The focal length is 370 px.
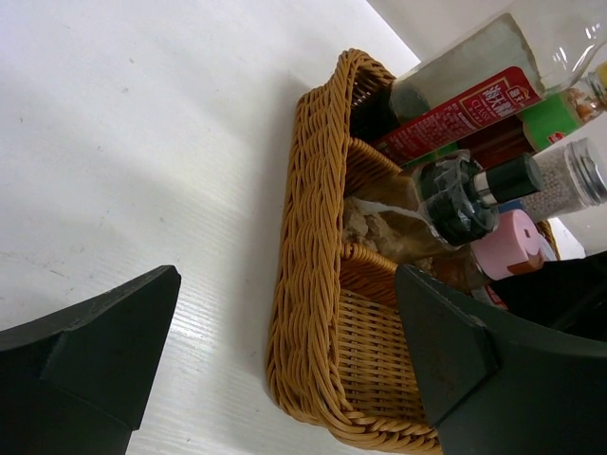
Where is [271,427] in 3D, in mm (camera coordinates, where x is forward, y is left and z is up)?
(225, 15, -119)

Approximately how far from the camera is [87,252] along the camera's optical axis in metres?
0.191

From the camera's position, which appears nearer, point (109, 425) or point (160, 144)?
point (109, 425)

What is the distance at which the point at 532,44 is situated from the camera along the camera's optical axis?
0.219 metres

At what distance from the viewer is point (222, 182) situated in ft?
0.844

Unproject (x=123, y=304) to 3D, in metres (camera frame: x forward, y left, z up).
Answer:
(0.105, 0.049, -0.021)

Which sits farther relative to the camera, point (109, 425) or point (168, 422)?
point (168, 422)

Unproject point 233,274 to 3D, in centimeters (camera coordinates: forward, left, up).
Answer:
(24.2, 4.1, -2.7)

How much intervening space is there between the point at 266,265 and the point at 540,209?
25.0 cm

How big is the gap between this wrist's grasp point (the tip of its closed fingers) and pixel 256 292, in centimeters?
10.4

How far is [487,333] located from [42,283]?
18.9cm

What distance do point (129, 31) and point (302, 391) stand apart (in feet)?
0.842

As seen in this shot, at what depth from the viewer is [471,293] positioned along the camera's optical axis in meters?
0.298

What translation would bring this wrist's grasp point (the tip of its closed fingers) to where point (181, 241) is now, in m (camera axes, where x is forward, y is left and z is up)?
(0.076, 0.065, 0.011)

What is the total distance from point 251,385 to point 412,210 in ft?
0.493

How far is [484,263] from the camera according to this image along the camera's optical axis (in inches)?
10.77

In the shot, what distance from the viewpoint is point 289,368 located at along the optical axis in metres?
0.217

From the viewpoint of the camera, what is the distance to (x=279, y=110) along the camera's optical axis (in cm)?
31.7

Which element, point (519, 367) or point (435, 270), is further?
point (435, 270)

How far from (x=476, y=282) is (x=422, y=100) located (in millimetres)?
147

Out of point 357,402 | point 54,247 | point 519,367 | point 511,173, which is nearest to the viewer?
point 519,367

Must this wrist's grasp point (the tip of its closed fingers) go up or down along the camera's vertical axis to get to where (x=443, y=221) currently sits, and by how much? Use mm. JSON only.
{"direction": "up", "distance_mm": 24}

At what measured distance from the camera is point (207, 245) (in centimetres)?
23.6

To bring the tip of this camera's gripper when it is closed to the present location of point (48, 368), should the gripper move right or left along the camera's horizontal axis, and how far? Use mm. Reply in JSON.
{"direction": "left", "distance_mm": 45}

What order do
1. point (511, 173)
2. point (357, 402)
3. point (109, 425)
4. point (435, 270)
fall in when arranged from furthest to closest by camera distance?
point (435, 270) > point (357, 402) > point (511, 173) > point (109, 425)

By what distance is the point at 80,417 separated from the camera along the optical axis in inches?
3.32

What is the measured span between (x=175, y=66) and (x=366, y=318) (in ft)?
0.774
